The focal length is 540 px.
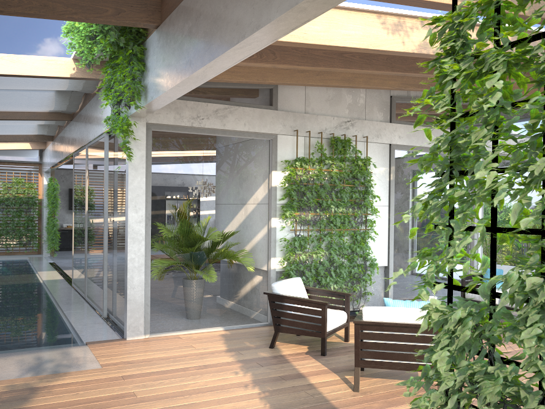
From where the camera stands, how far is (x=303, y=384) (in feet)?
16.3

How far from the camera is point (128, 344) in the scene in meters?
6.39

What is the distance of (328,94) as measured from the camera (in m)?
7.96

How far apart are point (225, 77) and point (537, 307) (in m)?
5.55

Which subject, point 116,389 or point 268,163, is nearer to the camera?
point 116,389

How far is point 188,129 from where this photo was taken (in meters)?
6.99

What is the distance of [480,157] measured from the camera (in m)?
1.87

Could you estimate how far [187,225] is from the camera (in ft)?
23.1

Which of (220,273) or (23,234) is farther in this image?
(23,234)

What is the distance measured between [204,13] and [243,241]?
370 centimetres

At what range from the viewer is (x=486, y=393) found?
177 centimetres

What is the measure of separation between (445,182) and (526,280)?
50cm

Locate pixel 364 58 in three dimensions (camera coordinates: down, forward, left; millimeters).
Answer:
(-1755, 6531, -1101)

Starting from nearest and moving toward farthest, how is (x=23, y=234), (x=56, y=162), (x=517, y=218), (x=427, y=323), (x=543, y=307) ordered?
(x=543, y=307) → (x=517, y=218) → (x=427, y=323) → (x=56, y=162) → (x=23, y=234)

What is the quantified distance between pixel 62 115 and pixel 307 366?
27.4 feet

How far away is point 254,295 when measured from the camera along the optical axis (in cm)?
745

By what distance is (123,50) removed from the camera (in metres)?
6.28

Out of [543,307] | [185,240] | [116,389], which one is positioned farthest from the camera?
[185,240]

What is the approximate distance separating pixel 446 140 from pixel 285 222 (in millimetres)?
5462

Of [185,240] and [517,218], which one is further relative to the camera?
[185,240]

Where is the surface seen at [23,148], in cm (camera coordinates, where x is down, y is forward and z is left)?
(-173, 1721, 775)

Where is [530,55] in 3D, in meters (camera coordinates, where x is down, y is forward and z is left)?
(-0.47, 1.71, -0.82)

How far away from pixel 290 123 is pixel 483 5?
227 inches
